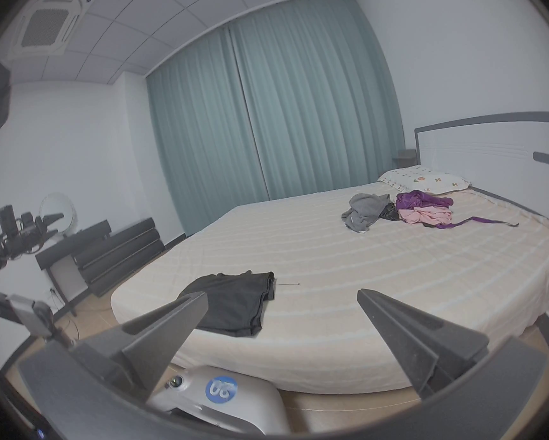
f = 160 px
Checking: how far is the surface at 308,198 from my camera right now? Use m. 1.43 m.
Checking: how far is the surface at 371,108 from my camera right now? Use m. 1.39 m.
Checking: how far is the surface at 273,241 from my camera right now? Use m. 0.79 m.
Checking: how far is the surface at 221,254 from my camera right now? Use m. 0.78 m.
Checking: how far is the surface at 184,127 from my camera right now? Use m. 1.96 m.
